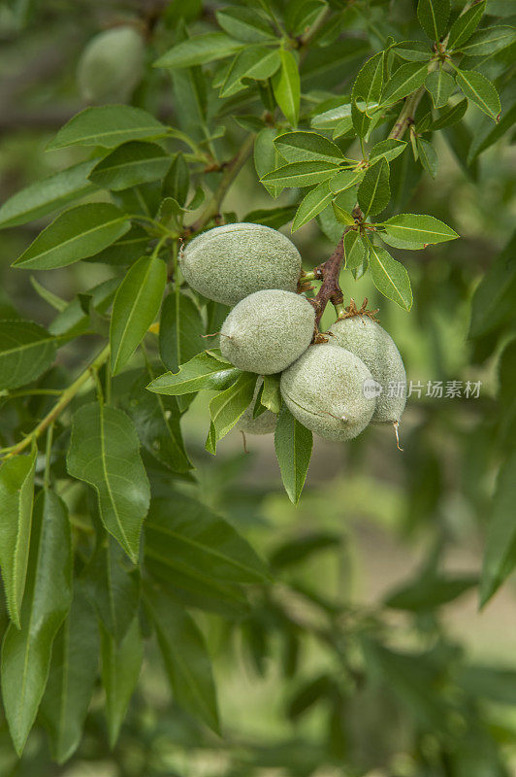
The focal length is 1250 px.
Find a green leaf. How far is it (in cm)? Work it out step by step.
Location: (71, 679)
Opposite edges: (59, 762), (77, 582)
Size in pixels = sqrt((77 - 59)^2 + (762 - 582)^2) = 181 px
Real size: about 6.5 cm
Distance = focal length * real size / size in pixels = 1250 * 6.5 / 181 = 44.9 cm
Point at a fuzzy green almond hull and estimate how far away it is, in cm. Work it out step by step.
Location: (240, 262)
Opposite edges: (180, 265), (300, 258)
Size in pixels = sqrt((300 - 180)^2 + (265 - 258)^2) = 120 px
Real size: about 3.6 cm
Distance = focal length * real size / size in pixels = 1250 * 3.6 / 120 = 37.5 cm
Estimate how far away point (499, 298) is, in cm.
49.8
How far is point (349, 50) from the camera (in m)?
0.499
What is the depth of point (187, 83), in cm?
48.1
